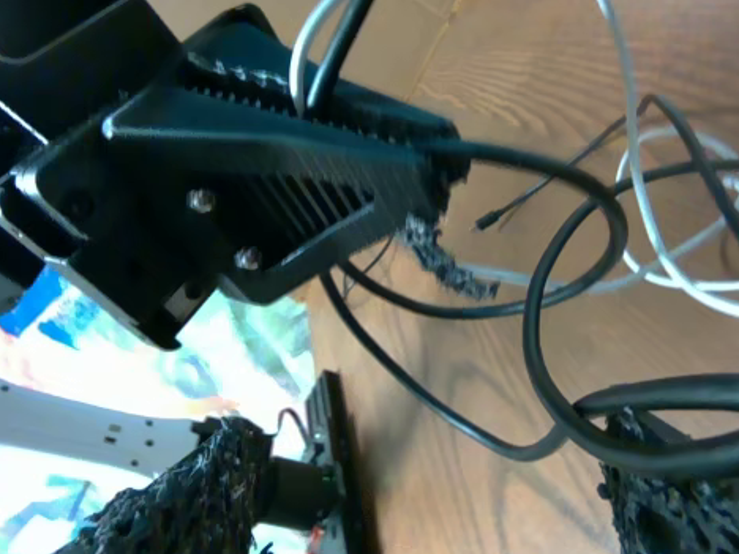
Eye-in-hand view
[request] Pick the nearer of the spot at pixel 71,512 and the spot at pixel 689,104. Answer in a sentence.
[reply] Depth-wise, of the spot at pixel 71,512 and the spot at pixel 689,104, the nearer is the spot at pixel 689,104.
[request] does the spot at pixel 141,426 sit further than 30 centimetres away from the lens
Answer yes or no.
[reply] Yes.
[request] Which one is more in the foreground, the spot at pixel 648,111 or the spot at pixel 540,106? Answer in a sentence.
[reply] For the spot at pixel 648,111 versus the spot at pixel 540,106, closer to the camera is the spot at pixel 648,111.
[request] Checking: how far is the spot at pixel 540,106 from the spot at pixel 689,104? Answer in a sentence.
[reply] A string stretched from the spot at pixel 540,106 to the spot at pixel 689,104 would measure 18.4 centimetres.
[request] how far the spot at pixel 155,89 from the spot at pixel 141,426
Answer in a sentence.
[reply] Between the spot at pixel 155,89 and the spot at pixel 141,426, the distance is 38.8 centimetres.
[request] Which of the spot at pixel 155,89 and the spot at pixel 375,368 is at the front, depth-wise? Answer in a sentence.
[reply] Between the spot at pixel 375,368 and the spot at pixel 155,89, the nearer to the camera turns out to be the spot at pixel 155,89.
